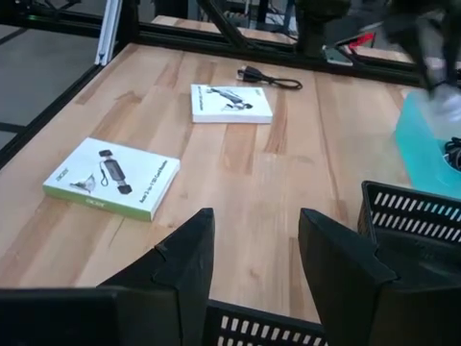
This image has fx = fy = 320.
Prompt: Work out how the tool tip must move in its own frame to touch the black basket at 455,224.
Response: 210 mm to the right, 102 mm down, 178 mm forward

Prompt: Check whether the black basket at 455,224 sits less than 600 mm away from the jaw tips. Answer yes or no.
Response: Yes

